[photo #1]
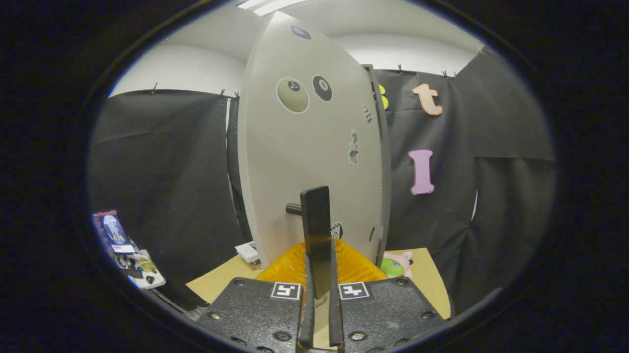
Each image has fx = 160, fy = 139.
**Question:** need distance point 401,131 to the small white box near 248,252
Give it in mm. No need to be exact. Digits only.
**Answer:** 1174

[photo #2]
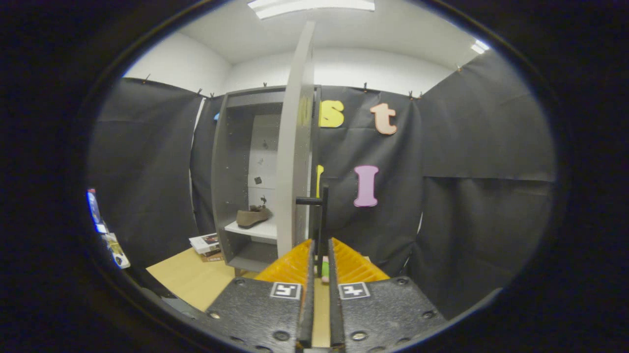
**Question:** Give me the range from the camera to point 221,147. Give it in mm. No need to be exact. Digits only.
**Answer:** 531

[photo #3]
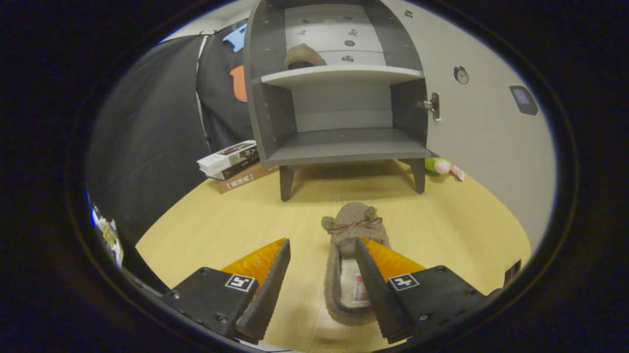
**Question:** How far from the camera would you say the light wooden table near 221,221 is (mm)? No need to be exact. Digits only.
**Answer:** 327

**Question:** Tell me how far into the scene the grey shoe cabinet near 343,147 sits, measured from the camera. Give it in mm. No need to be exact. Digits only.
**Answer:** 326

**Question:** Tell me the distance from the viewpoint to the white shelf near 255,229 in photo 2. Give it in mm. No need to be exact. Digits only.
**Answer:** 588

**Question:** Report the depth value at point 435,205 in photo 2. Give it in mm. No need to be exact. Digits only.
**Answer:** 794

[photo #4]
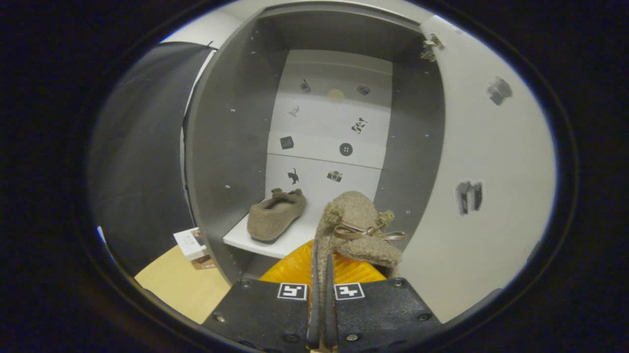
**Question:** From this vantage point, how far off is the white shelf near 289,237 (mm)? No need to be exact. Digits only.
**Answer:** 293

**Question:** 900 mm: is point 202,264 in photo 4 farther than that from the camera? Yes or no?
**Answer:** No

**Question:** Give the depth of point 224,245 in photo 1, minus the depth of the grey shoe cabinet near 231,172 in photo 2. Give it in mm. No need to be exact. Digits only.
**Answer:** 353

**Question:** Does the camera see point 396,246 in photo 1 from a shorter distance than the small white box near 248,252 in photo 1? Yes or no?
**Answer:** No

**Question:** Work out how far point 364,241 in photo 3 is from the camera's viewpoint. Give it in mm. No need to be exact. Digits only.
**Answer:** 132

